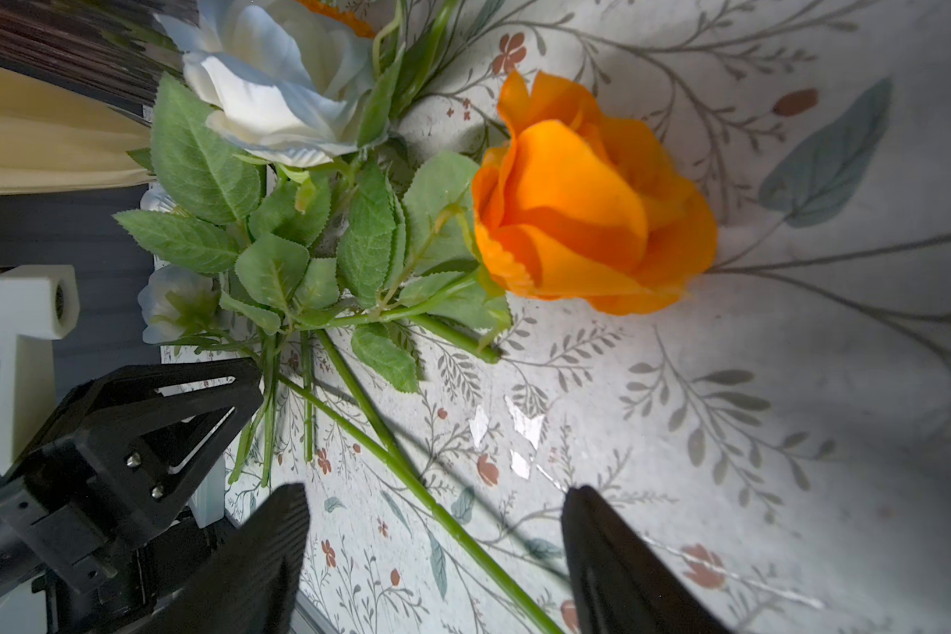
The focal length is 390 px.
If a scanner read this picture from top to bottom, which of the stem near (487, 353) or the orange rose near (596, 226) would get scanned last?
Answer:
the stem
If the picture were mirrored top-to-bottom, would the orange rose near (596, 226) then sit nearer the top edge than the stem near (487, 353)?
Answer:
no
